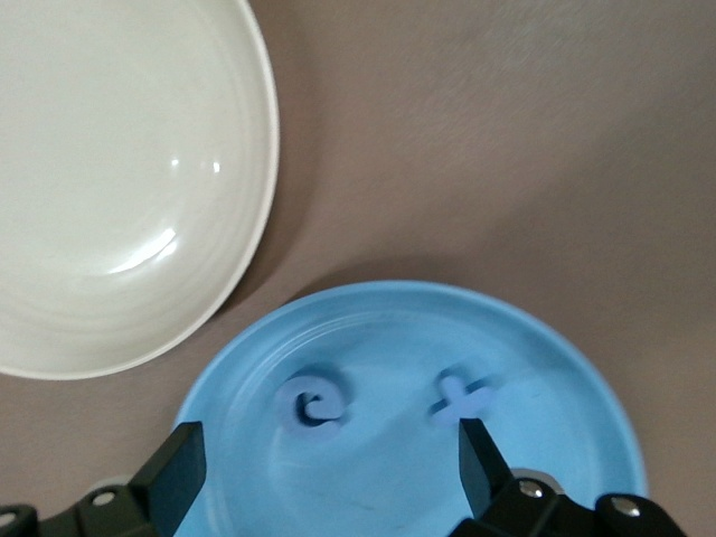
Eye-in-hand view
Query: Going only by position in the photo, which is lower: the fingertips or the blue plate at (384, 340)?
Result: The fingertips
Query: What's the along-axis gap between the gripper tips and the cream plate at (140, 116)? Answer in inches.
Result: 1.5 inches
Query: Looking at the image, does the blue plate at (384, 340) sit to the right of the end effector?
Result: Yes
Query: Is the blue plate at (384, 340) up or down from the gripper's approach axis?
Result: Up
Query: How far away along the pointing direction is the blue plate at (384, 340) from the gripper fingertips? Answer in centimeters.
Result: 3.1 centimeters
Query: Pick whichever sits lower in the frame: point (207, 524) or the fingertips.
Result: Point (207, 524)
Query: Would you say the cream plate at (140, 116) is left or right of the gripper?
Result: Left
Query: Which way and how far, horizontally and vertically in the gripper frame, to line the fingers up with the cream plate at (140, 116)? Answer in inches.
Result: Left 3.3 inches, then up 4.9 inches
